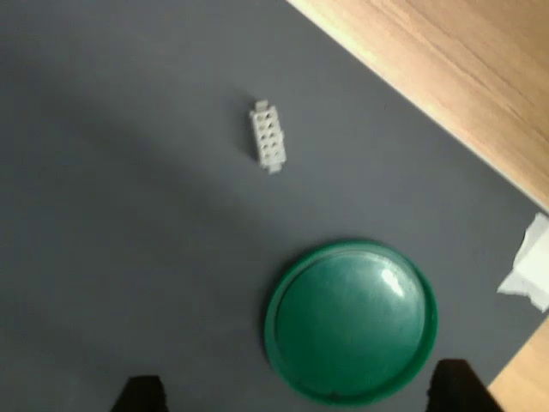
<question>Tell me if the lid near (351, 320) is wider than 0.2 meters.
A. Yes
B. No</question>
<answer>B</answer>
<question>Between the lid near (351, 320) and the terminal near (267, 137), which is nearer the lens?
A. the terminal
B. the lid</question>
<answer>A</answer>
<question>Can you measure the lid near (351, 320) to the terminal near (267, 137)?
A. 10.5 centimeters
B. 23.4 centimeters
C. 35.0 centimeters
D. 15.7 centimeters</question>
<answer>A</answer>
